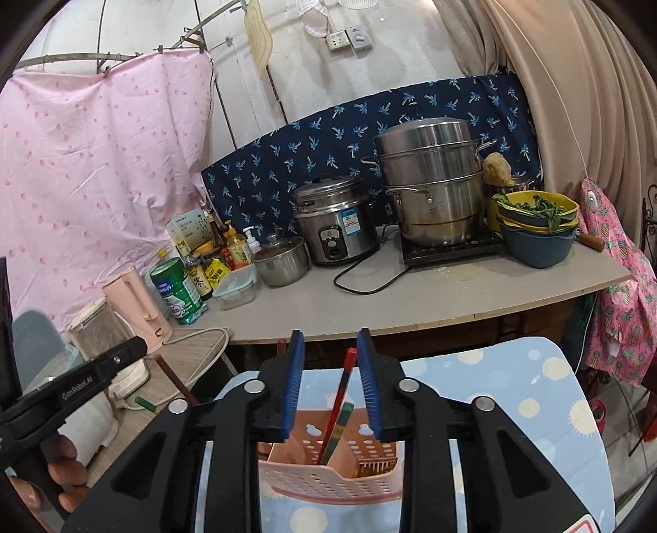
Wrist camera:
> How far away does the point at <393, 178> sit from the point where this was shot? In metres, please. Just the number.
0.60
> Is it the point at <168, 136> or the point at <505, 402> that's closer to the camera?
point at <505, 402>
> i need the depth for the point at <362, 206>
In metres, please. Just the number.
0.75
